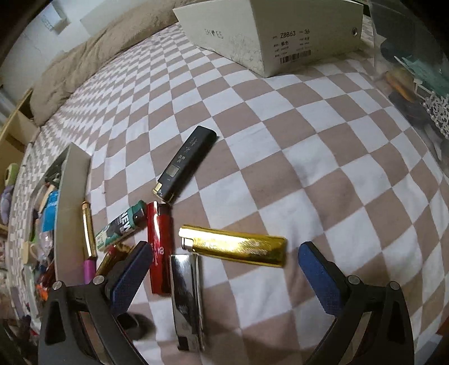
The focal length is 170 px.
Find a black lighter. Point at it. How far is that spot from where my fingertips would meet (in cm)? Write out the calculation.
Where the fingertips would meet: pixel (227, 241), depth ≈ 12.9 cm
Black lighter: pixel (185, 164), depth ≈ 14.9 cm
Forward = object depth − fingertip depth = 14.9 − 12.9 = 2.0 cm
Right of the fingertips ≈ -3.7 cm
Down from the fingertips ≈ -6.2 cm
Total distance = √(forward² + right² + down²) = √(2.0² + (-3.7)² + (-6.2)²) = 7.5 cm
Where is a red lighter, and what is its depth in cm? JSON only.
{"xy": [159, 247], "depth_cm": 12.8}
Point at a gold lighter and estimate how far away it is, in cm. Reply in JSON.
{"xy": [233, 248], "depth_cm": 11.3}
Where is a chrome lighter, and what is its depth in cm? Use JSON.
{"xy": [187, 298], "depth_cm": 10.6}
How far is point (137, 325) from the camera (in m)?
0.10
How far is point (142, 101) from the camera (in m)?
0.24
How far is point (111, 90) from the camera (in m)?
0.32
